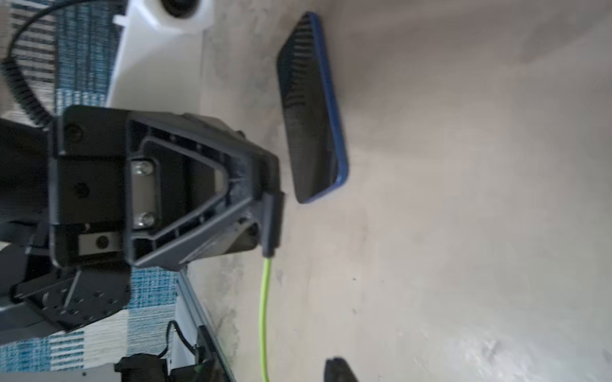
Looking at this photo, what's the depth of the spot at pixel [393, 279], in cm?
about 23.1 cm
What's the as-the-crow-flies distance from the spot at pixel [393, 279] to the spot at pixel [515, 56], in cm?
about 13.3 cm
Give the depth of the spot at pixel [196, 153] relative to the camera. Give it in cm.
about 13.6 cm
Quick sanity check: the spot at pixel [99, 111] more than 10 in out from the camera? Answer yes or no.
no
